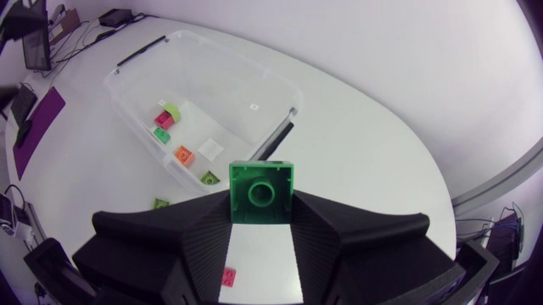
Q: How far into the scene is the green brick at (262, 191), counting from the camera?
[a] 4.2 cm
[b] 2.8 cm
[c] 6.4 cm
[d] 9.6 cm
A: [d] 9.6 cm
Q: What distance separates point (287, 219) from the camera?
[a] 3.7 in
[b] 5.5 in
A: [a] 3.7 in
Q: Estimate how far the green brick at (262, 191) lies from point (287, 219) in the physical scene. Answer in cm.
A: 2.0 cm
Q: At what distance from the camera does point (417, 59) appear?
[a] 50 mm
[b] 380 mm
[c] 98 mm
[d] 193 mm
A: [b] 380 mm
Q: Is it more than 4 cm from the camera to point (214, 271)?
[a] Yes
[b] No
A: [a] Yes
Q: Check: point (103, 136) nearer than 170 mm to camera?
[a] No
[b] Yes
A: [a] No
